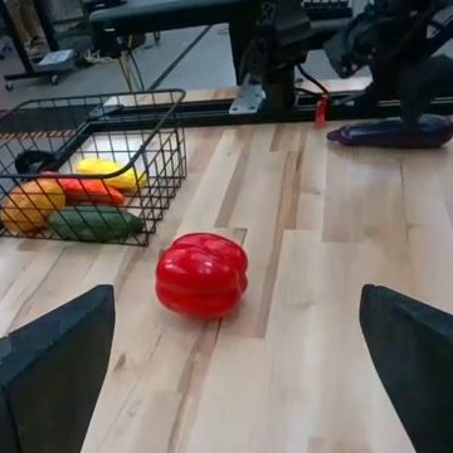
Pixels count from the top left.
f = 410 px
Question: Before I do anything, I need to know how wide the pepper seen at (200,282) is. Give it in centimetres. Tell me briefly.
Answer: The pepper seen at (200,282) is approximately 8.4 cm in width.

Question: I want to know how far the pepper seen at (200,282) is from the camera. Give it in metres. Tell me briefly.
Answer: The pepper seen at (200,282) appears at a camera distance of 0.363 m.

